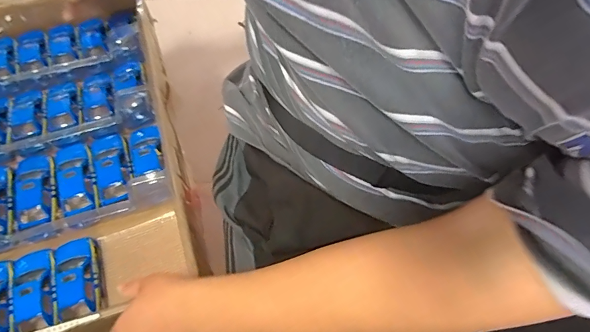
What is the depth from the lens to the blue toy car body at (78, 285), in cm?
53.2
